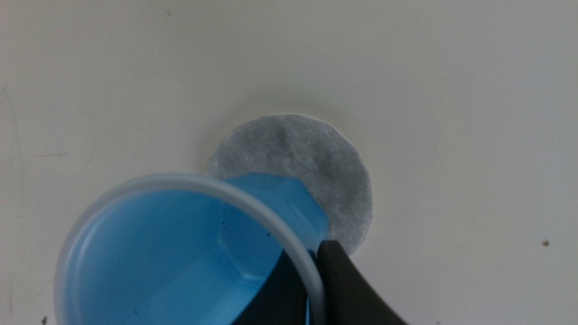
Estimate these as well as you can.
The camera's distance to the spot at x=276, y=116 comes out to 19.9 cm.
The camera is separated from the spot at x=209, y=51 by 20.1 cm.
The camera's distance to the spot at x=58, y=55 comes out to 20.9 cm.
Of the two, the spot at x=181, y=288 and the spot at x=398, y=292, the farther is the spot at x=398, y=292.
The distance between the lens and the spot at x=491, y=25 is 18.7 cm.
